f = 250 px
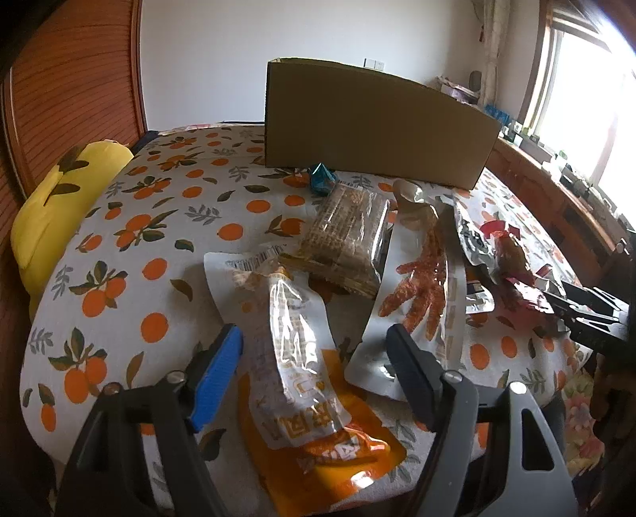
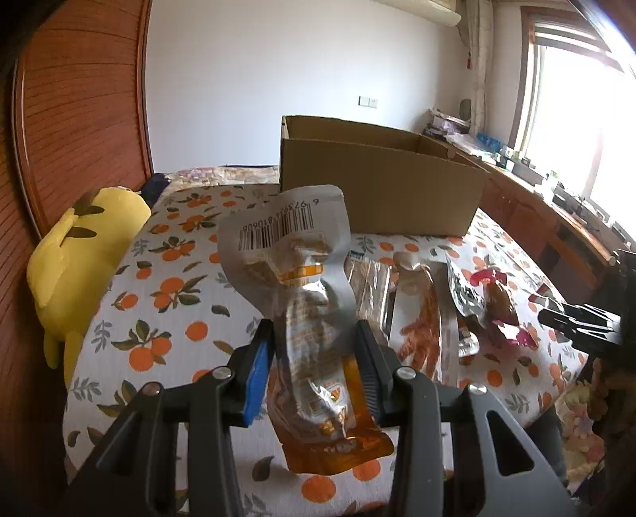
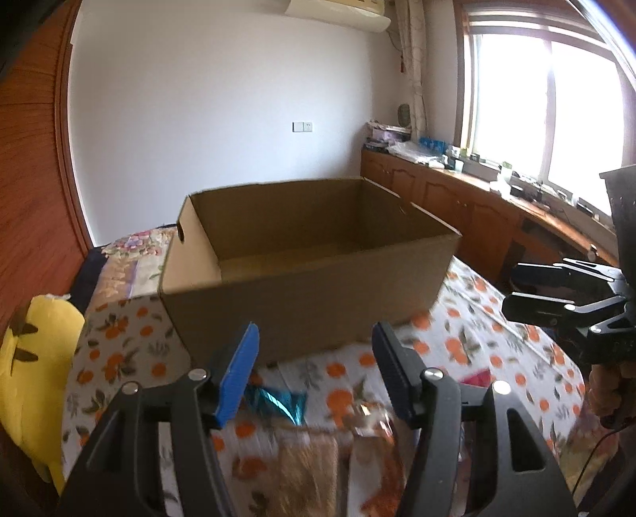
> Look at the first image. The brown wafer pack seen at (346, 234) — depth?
around 5.8 in
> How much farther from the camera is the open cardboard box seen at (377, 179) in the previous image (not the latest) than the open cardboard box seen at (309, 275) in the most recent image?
3.5 in
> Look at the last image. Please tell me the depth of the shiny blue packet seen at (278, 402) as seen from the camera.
around 7.4 in
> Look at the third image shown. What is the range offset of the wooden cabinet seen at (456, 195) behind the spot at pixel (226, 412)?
around 48.3 in
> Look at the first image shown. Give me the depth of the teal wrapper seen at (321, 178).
around 8.7 in
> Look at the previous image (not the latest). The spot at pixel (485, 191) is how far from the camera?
around 52.1 in
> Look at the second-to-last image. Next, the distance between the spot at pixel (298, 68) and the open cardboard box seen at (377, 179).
around 72.3 in
